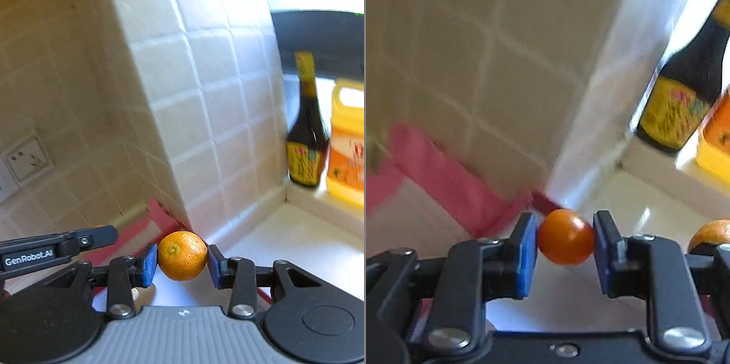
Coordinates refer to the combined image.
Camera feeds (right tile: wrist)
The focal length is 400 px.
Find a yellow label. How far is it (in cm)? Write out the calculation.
Pixel: (674, 114)
Edge pixels: (648, 102), (698, 127)
Apparent span = √((698 - 648)² + (127 - 102)²) = 56 px
Actual span ≈ 7.2 cm
Distance = focal length · actual span / apparent span = 400 · 7.2 / 56 = 51.4 cm
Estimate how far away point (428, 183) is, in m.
0.338
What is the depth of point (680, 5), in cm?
40.6
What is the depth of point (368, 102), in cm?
35.3
